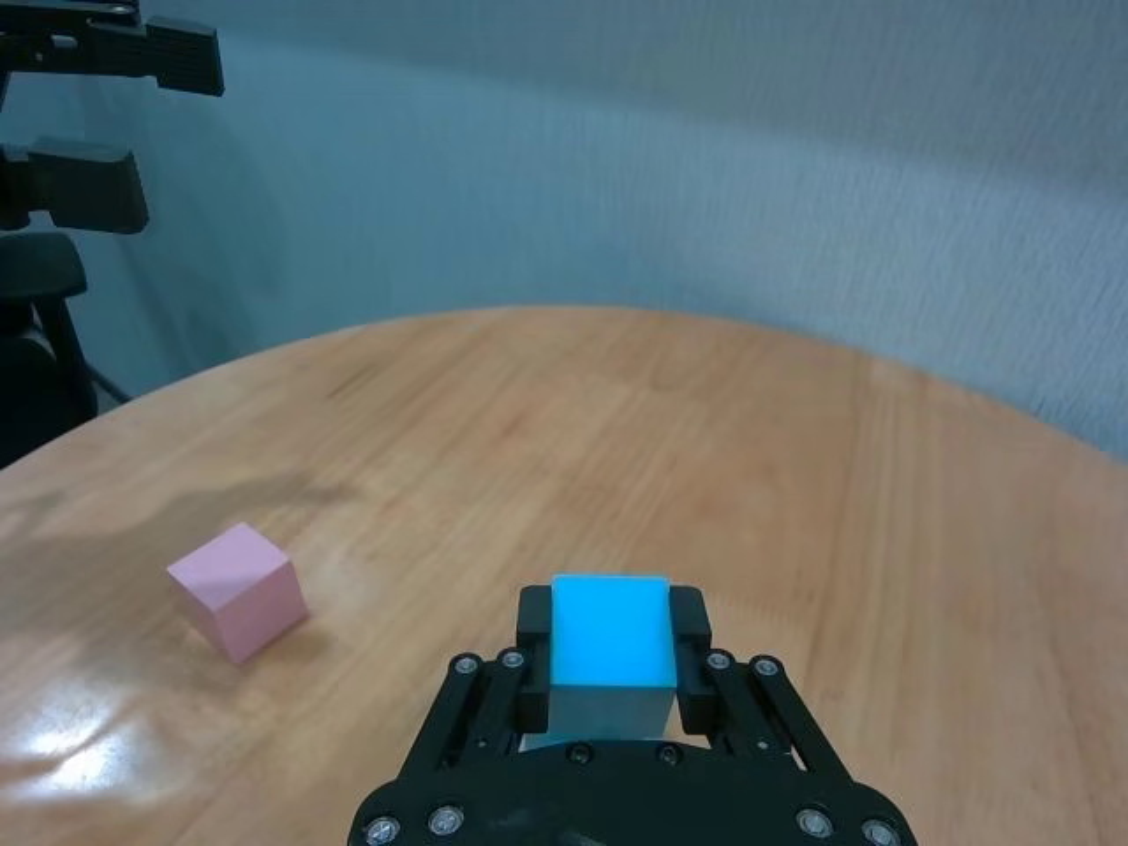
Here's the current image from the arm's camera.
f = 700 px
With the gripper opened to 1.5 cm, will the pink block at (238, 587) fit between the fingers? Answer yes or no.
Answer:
No
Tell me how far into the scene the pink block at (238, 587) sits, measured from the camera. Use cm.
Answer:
23.2 cm
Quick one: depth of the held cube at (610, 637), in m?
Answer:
0.154 m
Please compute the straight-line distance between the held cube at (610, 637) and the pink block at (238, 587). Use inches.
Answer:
5.6 in
